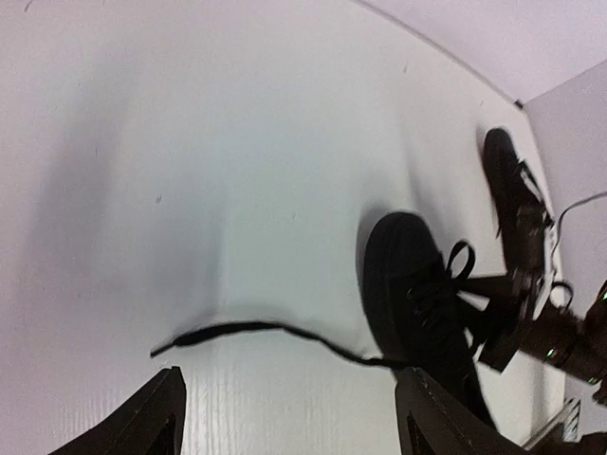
Q1. Can you confirm the shoe at (410, 299) lies to the right of the end effector? (Y/N)
A1. Y

Q2. What's the camera's distance to the shoe at (410, 299), in m?
A2. Roughly 0.260 m.

